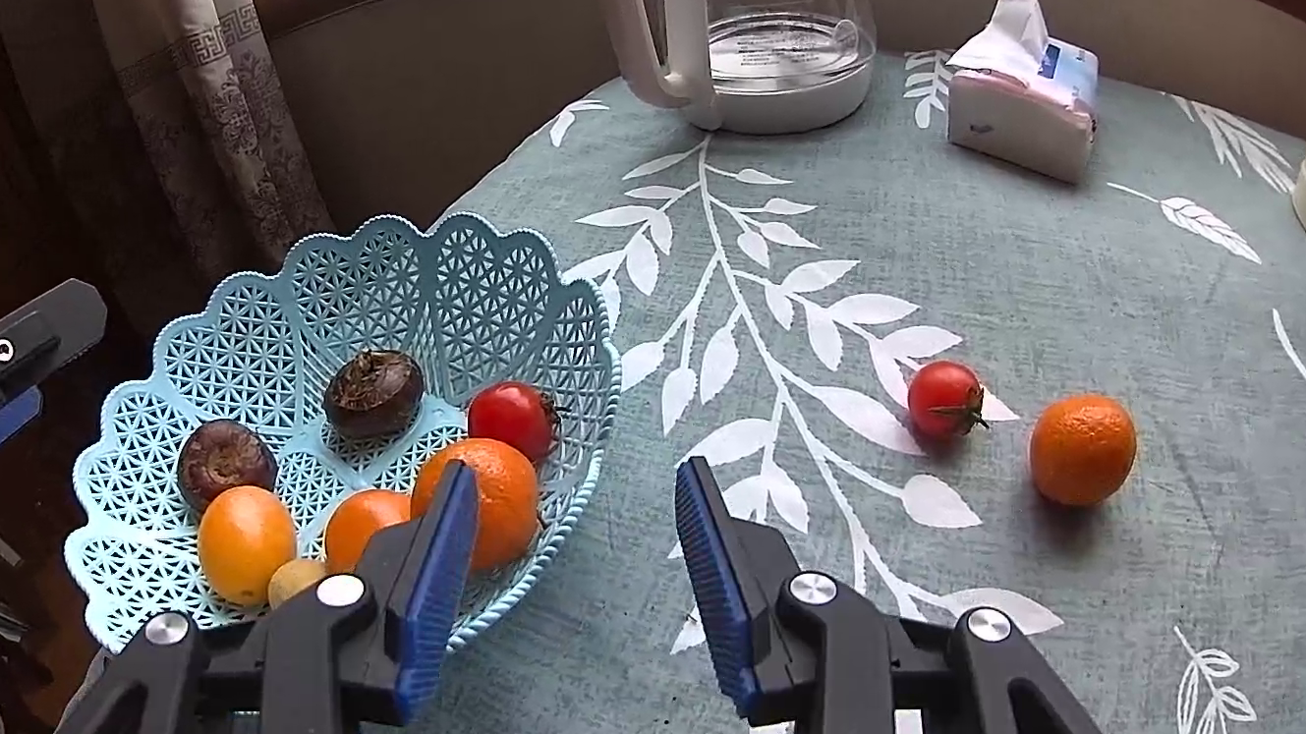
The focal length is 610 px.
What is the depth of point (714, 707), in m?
0.139
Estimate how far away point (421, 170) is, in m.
0.852
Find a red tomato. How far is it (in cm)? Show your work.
Pixel: (515, 418)
Edges: (473, 397), (559, 438)
Span in pixels = √((559 − 473)² + (438 − 397)²) = 95 px
Physical span ≈ 3.1 cm
Depth = focal length × physical span ÷ span in pixels = 610 × 3.1 ÷ 95 = 19.9 cm
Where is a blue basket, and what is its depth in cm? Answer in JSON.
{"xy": [256, 311], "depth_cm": 25.8}
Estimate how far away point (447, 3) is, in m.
0.653
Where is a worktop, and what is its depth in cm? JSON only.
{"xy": [925, 221], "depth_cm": 25.4}
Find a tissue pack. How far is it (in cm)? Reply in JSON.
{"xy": [1023, 104], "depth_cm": 25.5}
